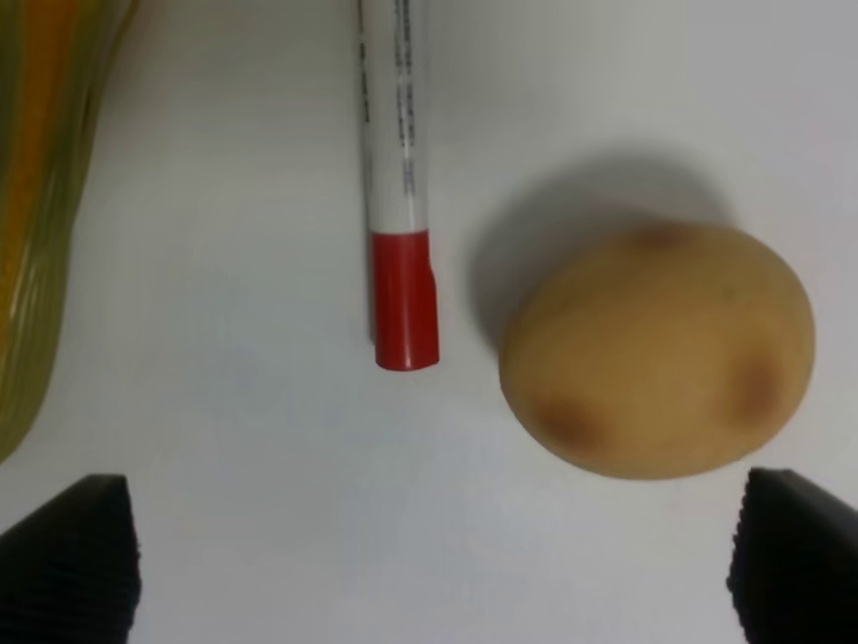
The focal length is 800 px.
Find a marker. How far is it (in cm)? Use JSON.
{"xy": [392, 32], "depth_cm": 19.9}
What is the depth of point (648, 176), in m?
0.219
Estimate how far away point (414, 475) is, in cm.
24.2
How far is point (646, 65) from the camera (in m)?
0.210
